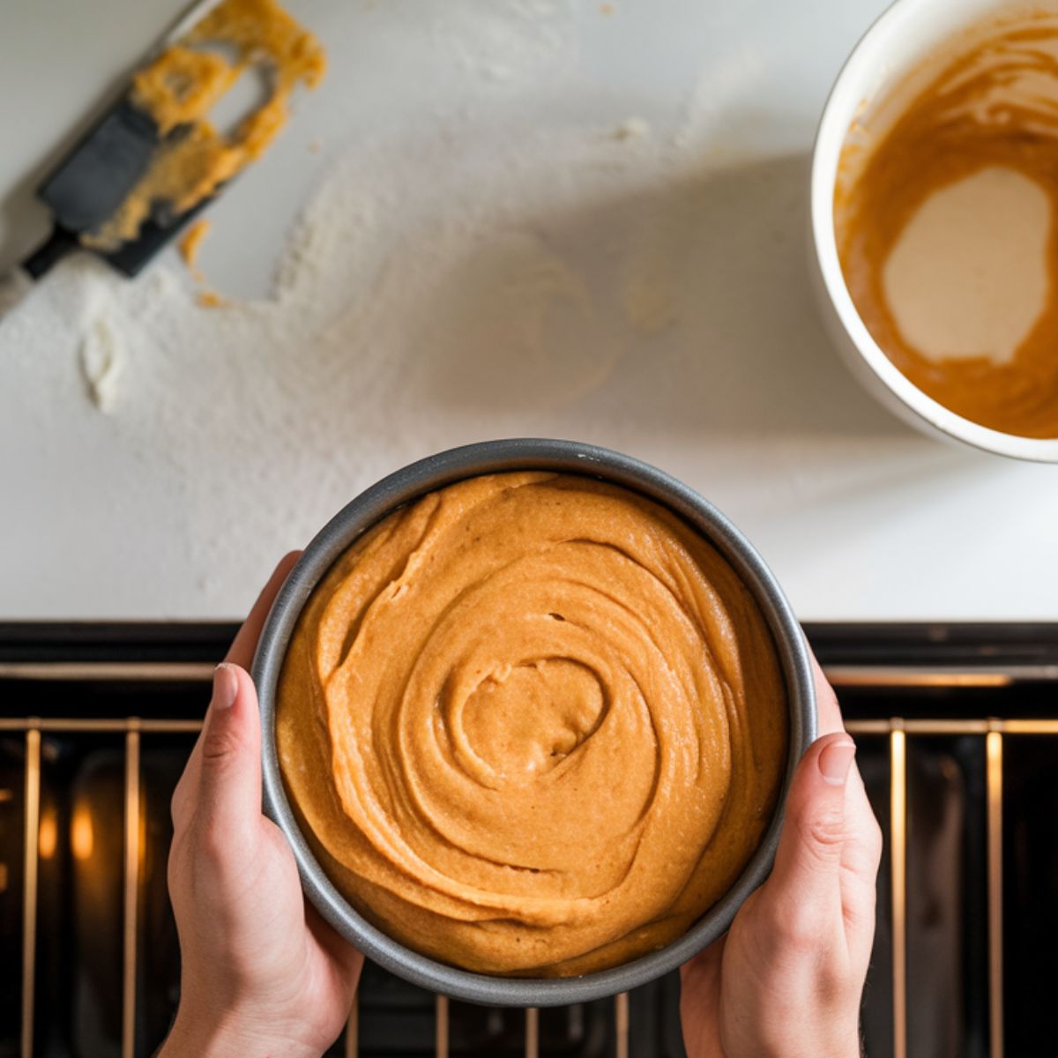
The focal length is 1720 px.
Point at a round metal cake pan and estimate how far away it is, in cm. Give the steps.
Pixel: (446, 476)
Endpoints: (488, 1001), (556, 443)
Apparent size = √((556 − 488)² + (1001 − 443)²) = 562 px
Actual size ≈ 21.3 cm
Distance = focal length × actual size / apparent size = 1720 × 21.3 / 562 = 65.2 cm
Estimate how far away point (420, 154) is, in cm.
81.6
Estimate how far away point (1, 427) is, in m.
0.826
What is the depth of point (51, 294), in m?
0.823
